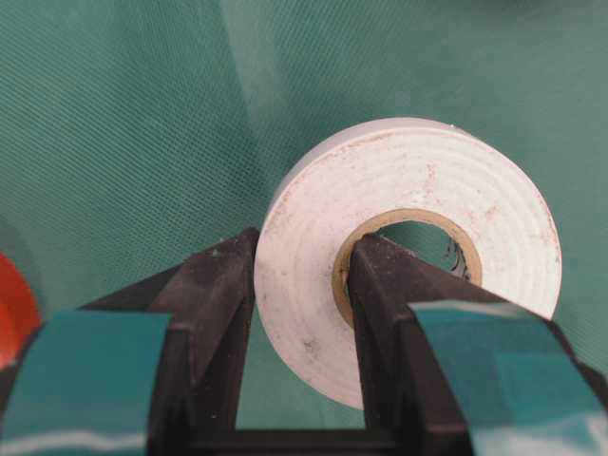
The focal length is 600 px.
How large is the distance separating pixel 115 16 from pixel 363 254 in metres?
0.110

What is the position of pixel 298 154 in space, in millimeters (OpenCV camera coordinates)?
(1, -22, 191)

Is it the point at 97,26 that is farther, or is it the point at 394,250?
the point at 97,26

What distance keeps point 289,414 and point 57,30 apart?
15.0 centimetres

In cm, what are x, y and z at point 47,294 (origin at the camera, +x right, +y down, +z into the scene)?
(-8.5, 2.5, 20.6)

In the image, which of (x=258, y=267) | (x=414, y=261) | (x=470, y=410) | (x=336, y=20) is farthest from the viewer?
(x=336, y=20)

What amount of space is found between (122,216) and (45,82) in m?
0.047

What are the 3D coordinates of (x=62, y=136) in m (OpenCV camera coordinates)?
(-0.074, -0.027, 0.190)

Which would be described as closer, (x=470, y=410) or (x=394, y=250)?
(x=470, y=410)

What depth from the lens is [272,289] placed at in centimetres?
14.2

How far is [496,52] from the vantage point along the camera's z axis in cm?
18.3

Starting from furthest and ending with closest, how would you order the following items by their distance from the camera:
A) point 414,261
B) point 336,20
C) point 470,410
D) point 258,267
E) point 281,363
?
point 281,363 → point 336,20 → point 258,267 → point 414,261 → point 470,410

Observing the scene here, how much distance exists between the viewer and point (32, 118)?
18.8 centimetres

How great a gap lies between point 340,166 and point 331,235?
0.64 inches

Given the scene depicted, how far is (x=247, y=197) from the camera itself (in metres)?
0.196

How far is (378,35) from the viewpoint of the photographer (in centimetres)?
18.1

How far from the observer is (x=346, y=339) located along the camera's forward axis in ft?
0.478

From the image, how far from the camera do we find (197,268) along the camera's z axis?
12.3cm

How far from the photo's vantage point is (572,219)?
19.8cm

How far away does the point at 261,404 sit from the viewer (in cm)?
21.8

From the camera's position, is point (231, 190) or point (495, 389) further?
point (231, 190)

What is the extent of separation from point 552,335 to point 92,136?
15.3 cm
